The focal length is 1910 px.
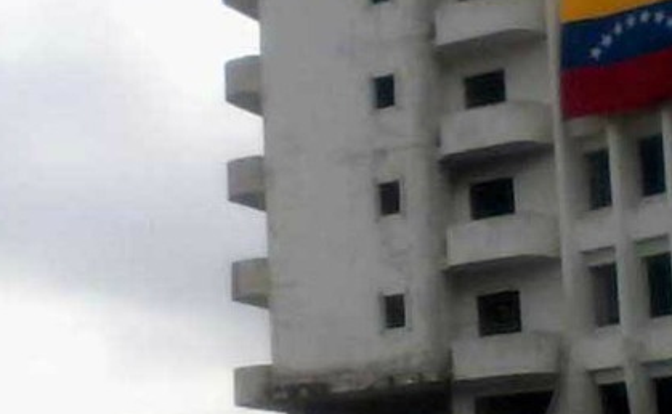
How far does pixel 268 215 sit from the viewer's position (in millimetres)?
49416

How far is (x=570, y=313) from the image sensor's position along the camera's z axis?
44007mm

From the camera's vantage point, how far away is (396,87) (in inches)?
1885

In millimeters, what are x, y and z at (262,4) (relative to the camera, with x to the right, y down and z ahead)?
(-1952, -5366, 50589)

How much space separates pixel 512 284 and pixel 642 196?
4312mm

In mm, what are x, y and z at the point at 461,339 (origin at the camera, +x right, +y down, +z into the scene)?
(3016, 3190, 46061)

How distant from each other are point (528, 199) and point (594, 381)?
5.11m

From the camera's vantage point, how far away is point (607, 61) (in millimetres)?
43078

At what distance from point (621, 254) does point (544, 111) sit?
181 inches

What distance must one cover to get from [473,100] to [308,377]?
8.06 meters

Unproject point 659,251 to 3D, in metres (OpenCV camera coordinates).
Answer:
(7.19, 0.98, 42.58)

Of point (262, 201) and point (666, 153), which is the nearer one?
point (666, 153)

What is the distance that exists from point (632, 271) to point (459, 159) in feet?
20.3

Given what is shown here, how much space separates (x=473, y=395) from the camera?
46.0 metres

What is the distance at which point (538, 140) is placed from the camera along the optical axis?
149ft

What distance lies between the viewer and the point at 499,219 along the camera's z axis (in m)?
45.2

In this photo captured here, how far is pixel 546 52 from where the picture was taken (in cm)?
4631

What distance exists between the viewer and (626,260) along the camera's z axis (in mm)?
42745

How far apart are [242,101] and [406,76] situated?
5.75 metres
